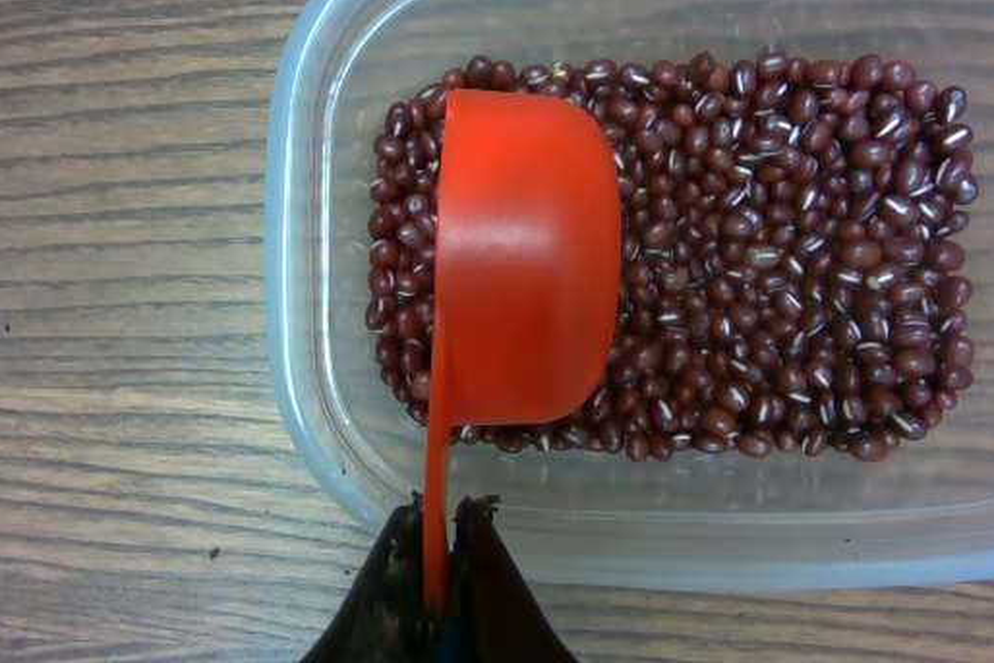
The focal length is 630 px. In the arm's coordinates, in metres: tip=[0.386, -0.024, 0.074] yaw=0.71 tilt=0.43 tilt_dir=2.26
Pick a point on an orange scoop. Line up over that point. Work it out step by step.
Orange scoop: at (526, 240)
Spot straight below the gripper: (453, 435)
Error right in the image: about 0.011 m
Error up in the image: about 0.045 m
Image right, in the arm's axes = (cos(yaw), sin(yaw)) = (cos(0.71), sin(0.71)) = (0.758, 0.652)
Image up, in the arm's axes = (-sin(yaw), cos(yaw)) = (-0.652, 0.758)
Move = error right * image right + error up * image up = 0.011 * (0.758, 0.652) + 0.045 * (-0.652, 0.758) = (-0.021, 0.041) m
Target = tip + move = (0.386, -0.024) + (-0.021, 0.041) = (0.365, 0.017) m
Length of the move = sqrt((-0.021)^2 + 0.041^2) = 0.046 m
Lined up already (within 0.02 m)? 0.046 >= 0.02, so no
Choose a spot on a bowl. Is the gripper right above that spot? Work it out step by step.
Bowl: at (728, 520)
Spot straight below the gripper: (453, 435)
Error right in the image: about 0.078 m
Error up in the image: about -0.025 m
Image right, in the arm's axes = (cos(yaw), sin(yaw)) = (cos(0.71), sin(0.71)) = (0.758, 0.652)
Image up, in the arm's axes = (-sin(yaw), cos(yaw)) = (-0.652, 0.758)
Move = error right * image right + error up * image up = 0.078 * (0.758, 0.652) + (-0.025) * (-0.652, 0.758) = (0.075, 0.032) m
Target = tip + move = (0.386, -0.024) + (0.075, 0.032) = (0.461, 0.008) m
Length of the move = sqrt(0.075^2 + 0.032^2) = 0.082 m
Lined up (within 0.02 m)? 0.082 >= 0.02, so no
